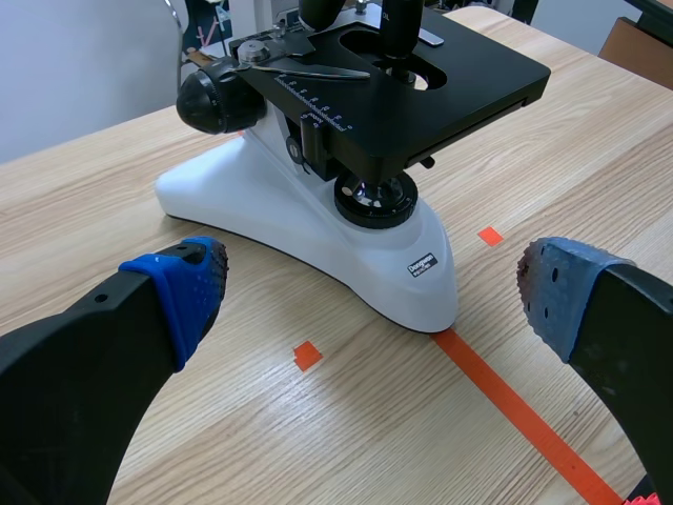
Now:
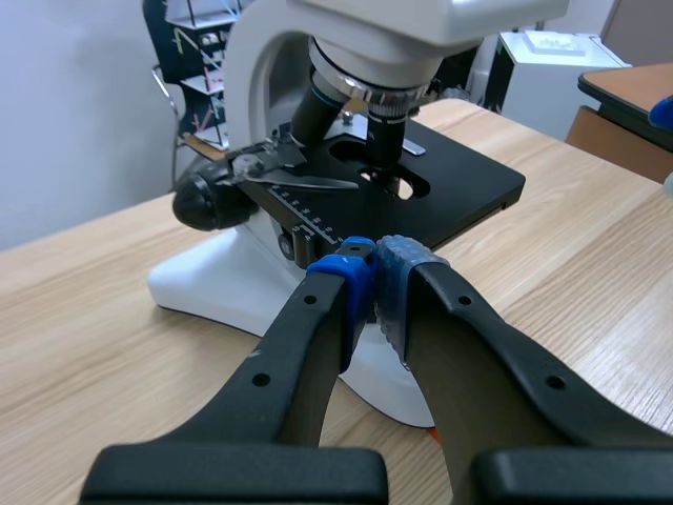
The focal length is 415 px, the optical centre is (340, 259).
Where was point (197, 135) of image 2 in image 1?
[202, 50]
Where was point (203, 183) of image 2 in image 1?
[208, 80]
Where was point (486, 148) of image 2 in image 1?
hidden
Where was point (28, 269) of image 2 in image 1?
[37, 178]
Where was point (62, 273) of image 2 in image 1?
[71, 182]
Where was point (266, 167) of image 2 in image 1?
[272, 55]
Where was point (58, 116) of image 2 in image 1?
[54, 25]
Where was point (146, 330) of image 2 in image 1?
[157, 238]
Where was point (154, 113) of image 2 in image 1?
[155, 24]
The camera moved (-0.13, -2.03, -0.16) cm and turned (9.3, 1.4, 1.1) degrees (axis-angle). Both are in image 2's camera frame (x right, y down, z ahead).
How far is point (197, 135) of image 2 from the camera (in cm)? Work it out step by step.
In image 1: (202, 50)
Lens distortion: small
Without the rotation = (202, 50) rotated by (-9.3, -1.4, -1.1) degrees = (197, 130)
Shift in y = 130 - 135 = -5 px, too small to triangulate
Depth by eye ≈ 128.2 cm
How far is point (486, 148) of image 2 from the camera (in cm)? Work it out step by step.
In image 1: hidden, so can't triangulate
Depth by eye ≈ 66.2 cm
